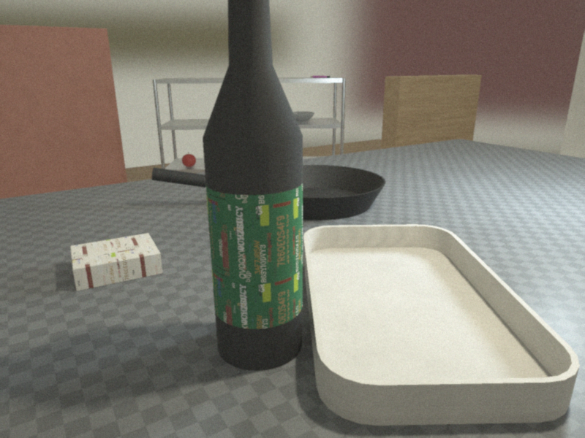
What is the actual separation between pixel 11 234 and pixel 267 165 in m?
0.537

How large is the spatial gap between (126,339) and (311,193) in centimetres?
50.6

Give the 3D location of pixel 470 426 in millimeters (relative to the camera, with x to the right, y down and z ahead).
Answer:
(123, 144, 302)

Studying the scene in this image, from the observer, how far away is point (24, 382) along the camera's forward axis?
1.138 feet

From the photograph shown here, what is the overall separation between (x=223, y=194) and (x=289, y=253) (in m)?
0.068

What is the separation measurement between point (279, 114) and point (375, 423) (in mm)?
225

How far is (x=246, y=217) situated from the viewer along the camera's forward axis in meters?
0.315

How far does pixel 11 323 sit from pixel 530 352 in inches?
18.98

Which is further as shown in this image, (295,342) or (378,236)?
(378,236)

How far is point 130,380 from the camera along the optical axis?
34.8 cm

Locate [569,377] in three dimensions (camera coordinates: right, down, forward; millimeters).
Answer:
(189, 109, 299)

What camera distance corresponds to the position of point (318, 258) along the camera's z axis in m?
0.562

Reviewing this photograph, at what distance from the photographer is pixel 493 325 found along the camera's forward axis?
0.414 m

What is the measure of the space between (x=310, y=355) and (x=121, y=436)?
0.157 m

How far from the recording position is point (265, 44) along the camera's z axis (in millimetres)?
303

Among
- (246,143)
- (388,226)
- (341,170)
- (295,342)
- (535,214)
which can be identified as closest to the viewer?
(246,143)

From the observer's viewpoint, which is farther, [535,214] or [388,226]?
[535,214]

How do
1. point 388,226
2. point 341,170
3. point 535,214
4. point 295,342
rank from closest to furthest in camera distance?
point 295,342
point 388,226
point 535,214
point 341,170

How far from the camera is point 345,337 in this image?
0.397 m

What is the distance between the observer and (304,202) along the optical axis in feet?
2.241

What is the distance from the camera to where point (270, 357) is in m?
0.356

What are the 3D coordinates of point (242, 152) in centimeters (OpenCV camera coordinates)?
(-3.4, -4.5, 30.0)

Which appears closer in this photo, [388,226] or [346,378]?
[346,378]
